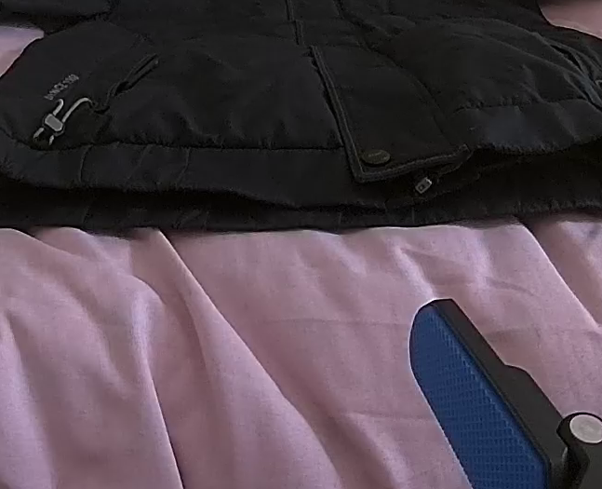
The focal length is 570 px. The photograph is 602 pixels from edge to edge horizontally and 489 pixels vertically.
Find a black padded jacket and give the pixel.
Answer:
[283, 58]

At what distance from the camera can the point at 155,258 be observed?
0.690 feet

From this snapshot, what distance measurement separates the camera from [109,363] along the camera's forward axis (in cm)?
18.2

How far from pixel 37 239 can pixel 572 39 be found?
43.2cm

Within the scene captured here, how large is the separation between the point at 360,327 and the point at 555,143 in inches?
5.07

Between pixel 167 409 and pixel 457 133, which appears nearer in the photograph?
pixel 167 409

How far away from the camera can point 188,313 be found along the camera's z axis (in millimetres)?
197

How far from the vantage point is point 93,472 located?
0.163 meters

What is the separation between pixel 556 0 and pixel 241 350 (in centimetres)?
57.8

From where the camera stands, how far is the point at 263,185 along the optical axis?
0.783ft

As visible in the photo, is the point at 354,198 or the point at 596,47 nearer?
the point at 354,198

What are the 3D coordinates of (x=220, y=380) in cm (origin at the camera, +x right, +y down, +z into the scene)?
(-2.5, 4.5, 18.3)

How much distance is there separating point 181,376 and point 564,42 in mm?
407

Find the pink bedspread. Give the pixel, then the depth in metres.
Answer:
[163, 392], 0.180 metres

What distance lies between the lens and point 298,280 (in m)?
0.213

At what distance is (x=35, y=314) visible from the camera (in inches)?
7.21

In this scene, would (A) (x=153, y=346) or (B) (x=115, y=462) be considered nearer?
(B) (x=115, y=462)

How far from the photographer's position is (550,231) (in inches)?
9.61

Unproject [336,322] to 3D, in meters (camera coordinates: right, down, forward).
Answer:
(0.013, 0.028, 0.206)
